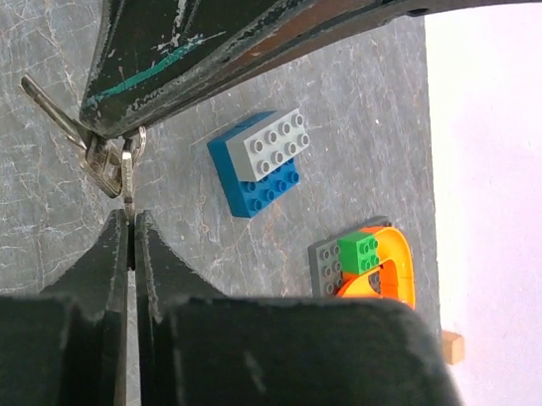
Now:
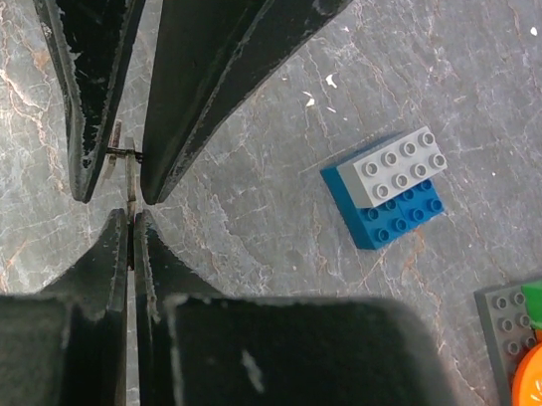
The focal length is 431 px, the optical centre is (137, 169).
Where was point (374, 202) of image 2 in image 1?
[257, 176]
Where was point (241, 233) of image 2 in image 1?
[137, 206]
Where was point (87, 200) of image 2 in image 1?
moved
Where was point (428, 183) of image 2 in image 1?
[292, 158]
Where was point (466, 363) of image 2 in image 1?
hidden
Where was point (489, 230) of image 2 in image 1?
[321, 195]
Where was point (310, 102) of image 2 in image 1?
hidden
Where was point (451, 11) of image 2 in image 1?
hidden
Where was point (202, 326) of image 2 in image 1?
on the gripper
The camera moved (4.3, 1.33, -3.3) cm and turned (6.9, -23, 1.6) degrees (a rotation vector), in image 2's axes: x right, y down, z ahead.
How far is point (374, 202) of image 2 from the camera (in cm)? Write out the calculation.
Same point in image 1: (257, 176)
Lens distortion: small
Corrected for the turn = (257, 176) rotated by (-6.9, 23, -1.6) degrees = (484, 230)
Disparity in x = 484 − 374 = 110 px
Pixels from centre = 484 − 137 = 347 px
Depth = (focal length × move right − pixels from centre × move ahead) ÷ disparity = (431 × 4.3 − 347 × (-3.3)) ÷ 110 = (1853.3 − (-1145.1)) ÷ 110 = 2998.4 ÷ 110 = 27.3 cm
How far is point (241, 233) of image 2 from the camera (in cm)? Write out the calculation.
Same point in image 1: (137, 206)
Lens distortion: small
Corrected for the turn = (137, 206) rotated by (-6.9, 23, -1.6) degrees = (324, 263)
Disparity in x = 324 − 241 = 83 px
Pixels from centre = 324 − 137 = 187 px
Depth = (focal length × move right − pixels from centre × move ahead) ÷ disparity = (431 × 4.3 − 187 × (-3.3)) ÷ 83 = (1853.3 − (-617.1)) ÷ 83 = 2470.4 ÷ 83 = 29.8 cm
